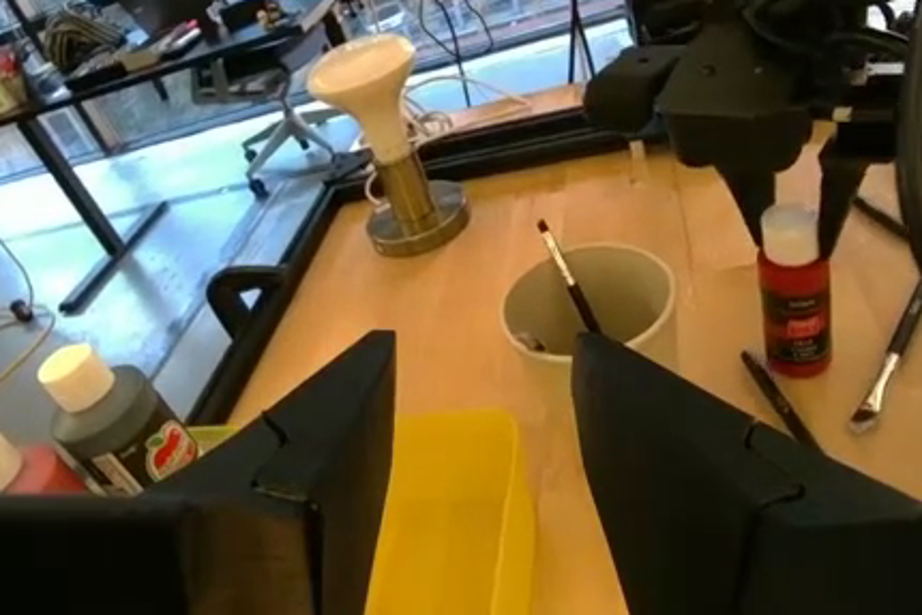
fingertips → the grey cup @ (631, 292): 10.3 in
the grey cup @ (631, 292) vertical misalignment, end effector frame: 3.5 in down
